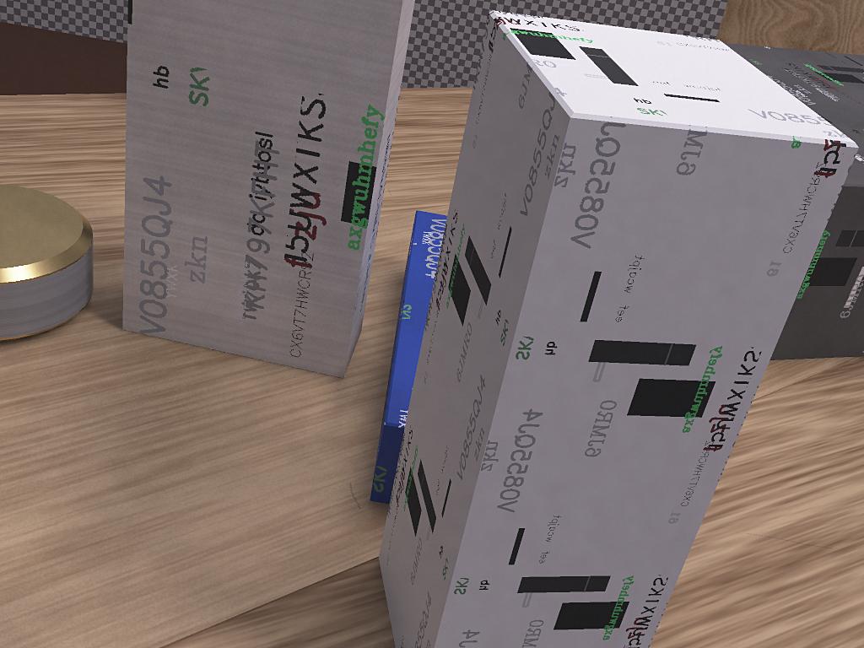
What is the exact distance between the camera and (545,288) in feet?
0.705

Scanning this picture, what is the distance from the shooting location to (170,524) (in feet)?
1.133

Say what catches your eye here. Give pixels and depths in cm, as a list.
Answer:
- box (595, 329): 22.3 cm

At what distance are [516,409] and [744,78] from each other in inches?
3.73

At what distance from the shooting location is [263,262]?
0.410m

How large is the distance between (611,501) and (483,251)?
0.232 ft

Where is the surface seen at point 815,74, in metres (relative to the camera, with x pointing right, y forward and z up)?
(0.237, 0.625, 0.154)

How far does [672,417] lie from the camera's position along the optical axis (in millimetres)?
242

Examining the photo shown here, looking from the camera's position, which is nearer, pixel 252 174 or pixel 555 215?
pixel 555 215

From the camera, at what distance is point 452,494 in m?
0.262

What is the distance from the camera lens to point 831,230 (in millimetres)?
475

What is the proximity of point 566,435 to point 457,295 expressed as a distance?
50 mm

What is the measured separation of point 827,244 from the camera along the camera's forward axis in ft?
1.572

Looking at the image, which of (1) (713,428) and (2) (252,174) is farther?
(2) (252,174)

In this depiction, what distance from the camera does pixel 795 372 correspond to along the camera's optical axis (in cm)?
50.7

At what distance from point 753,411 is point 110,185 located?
1.164 ft

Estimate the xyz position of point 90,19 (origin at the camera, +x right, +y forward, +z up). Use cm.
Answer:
(-99.0, 293.3, 88.2)
